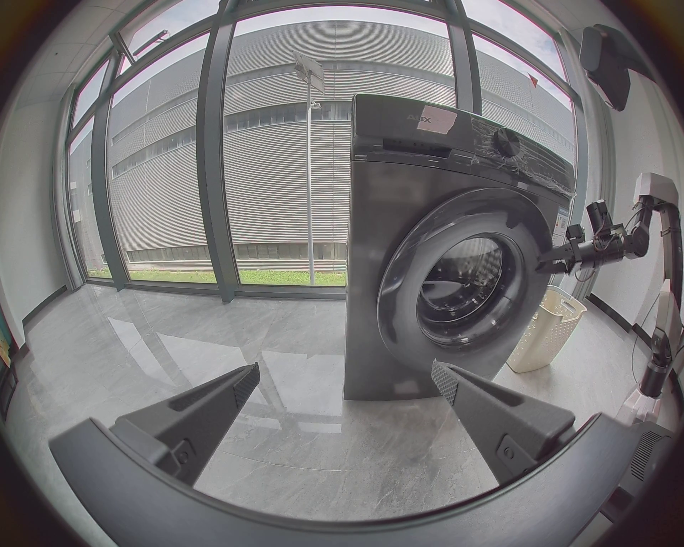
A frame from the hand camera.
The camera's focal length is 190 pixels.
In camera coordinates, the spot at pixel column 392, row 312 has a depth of 38.8 cm.
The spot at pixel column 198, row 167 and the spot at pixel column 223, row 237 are 44.6 cm apart.
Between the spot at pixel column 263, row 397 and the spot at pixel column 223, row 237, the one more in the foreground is the spot at pixel column 263, row 397.
